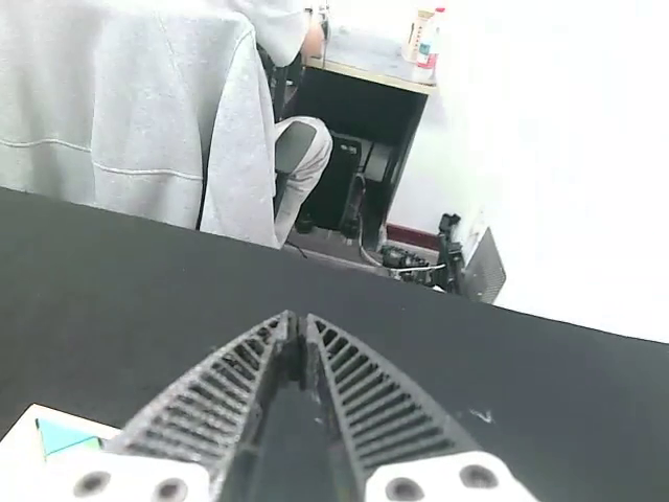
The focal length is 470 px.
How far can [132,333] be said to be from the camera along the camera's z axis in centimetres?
45.6

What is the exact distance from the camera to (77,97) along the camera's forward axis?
72.8 cm

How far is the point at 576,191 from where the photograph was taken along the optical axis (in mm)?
1024

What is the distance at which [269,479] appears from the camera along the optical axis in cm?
36.2

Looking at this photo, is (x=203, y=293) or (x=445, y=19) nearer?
(x=203, y=293)

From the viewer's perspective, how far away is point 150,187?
0.780 metres

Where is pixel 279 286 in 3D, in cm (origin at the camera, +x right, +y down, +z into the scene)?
(-5.6, 4.8, 54.1)

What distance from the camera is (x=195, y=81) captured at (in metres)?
0.711

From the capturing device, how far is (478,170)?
1592 mm

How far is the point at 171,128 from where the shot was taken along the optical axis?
728 mm

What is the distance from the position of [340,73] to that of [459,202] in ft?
2.099

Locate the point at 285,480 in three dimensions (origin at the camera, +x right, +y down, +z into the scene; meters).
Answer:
(-0.032, 0.180, 0.363)

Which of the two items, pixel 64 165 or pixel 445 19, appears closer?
pixel 64 165

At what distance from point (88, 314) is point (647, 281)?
2.721ft

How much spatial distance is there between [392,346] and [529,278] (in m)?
0.802

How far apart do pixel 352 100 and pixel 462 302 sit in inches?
54.12

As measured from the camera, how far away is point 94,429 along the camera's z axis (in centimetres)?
36.8

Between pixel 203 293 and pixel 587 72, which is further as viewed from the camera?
pixel 587 72

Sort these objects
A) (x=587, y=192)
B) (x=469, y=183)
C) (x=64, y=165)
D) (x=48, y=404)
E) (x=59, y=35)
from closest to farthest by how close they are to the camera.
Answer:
1. (x=48, y=404)
2. (x=59, y=35)
3. (x=64, y=165)
4. (x=587, y=192)
5. (x=469, y=183)

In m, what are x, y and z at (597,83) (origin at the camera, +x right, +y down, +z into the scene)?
(0.566, -0.339, 1.003)

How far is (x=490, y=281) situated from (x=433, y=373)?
3.272 feet

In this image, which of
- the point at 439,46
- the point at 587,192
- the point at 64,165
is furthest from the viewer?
the point at 439,46

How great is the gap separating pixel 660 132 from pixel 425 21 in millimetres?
1195
